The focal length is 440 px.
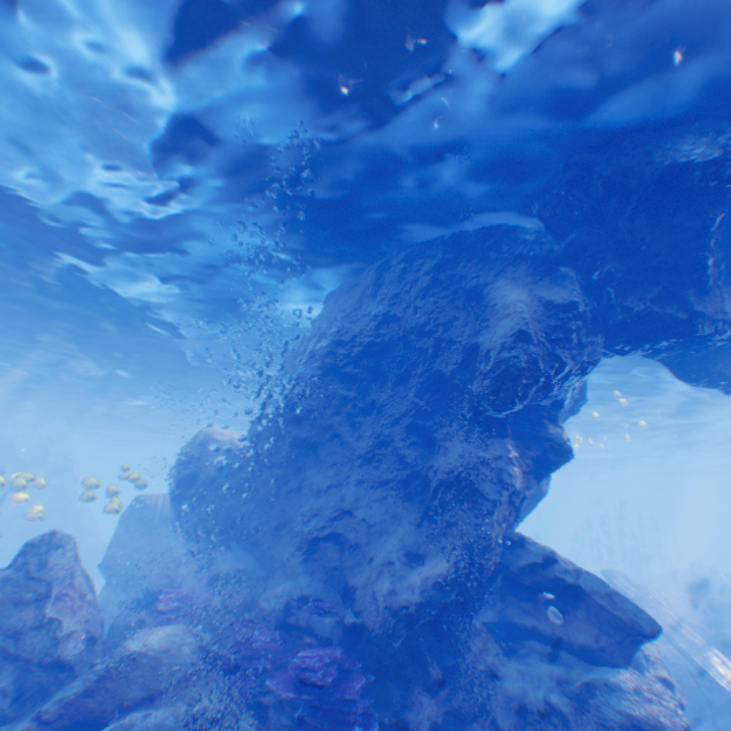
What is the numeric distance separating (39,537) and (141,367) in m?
14.4

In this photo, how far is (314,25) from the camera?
22.2ft

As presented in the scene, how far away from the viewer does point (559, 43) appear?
668cm

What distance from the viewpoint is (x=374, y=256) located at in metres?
12.4

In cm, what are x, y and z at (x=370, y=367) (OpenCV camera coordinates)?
(17, 8, 1220)

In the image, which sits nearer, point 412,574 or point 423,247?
point 412,574

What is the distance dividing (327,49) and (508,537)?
10362 mm

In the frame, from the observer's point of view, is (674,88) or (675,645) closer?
(674,88)

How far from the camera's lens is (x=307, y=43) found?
277 inches

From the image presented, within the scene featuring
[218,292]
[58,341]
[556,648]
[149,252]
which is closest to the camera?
[556,648]

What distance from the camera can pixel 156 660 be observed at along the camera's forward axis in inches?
342

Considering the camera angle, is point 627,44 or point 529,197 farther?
point 529,197

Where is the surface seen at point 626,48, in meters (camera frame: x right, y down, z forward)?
(4.01, -4.83, 6.66)

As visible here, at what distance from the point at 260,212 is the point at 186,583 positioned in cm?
1009

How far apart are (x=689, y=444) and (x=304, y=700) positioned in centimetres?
3976

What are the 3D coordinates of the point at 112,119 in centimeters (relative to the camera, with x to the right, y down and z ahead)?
(-474, -462, 871)

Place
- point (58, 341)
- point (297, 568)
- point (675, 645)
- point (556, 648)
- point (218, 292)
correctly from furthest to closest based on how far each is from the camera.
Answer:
point (58, 341)
point (675, 645)
point (218, 292)
point (297, 568)
point (556, 648)

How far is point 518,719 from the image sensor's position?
790cm

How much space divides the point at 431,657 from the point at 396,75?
36.1 feet

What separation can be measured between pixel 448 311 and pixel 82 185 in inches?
355

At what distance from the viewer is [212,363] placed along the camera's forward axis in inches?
873

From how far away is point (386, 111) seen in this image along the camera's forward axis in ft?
26.4

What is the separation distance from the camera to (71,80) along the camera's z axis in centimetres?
800
